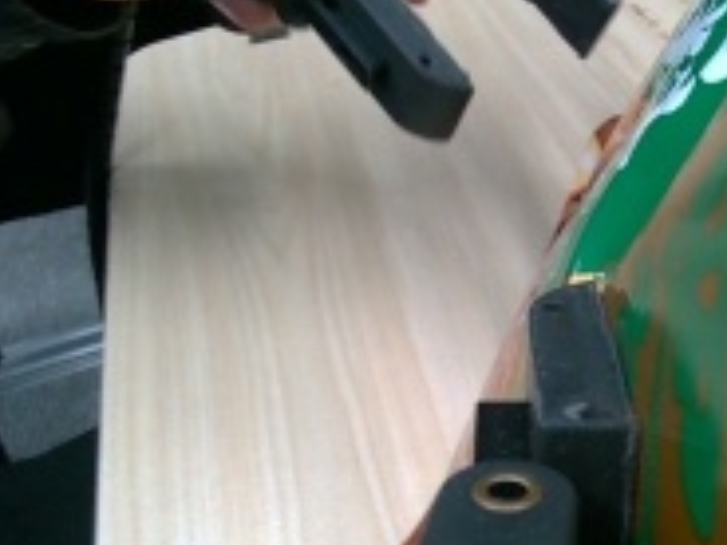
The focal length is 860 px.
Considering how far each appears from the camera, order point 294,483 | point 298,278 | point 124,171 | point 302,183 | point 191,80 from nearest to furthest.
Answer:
point 294,483 → point 298,278 → point 302,183 → point 124,171 → point 191,80

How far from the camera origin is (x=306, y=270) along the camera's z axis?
13.00 inches

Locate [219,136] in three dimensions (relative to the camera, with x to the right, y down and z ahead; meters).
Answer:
(-0.064, -0.063, 0.417)

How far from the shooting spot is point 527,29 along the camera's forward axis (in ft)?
1.39

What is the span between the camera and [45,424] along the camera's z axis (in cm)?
129.4

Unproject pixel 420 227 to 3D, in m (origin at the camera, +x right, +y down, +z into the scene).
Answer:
(0.023, -0.017, 0.332)

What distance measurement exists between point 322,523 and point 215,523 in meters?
0.03

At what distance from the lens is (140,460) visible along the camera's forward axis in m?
0.28

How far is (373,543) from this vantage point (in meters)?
0.24

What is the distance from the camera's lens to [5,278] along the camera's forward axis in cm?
145.9

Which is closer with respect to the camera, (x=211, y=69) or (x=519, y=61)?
(x=519, y=61)

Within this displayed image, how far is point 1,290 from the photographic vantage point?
1441 millimetres

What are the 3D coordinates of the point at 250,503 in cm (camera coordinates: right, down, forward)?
(-3.2, 6.8, 26.0)

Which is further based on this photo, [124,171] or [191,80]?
[191,80]

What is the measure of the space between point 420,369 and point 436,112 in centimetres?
10.7

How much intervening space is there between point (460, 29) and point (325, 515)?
0.908 feet

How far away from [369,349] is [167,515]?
79mm

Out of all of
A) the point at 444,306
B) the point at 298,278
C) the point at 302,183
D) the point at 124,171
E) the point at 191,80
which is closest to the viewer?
the point at 444,306

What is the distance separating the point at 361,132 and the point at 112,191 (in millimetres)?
112

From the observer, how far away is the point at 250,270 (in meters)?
0.34

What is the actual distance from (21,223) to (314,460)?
1405 mm

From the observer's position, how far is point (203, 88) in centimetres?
45.6

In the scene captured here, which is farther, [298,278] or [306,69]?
[306,69]
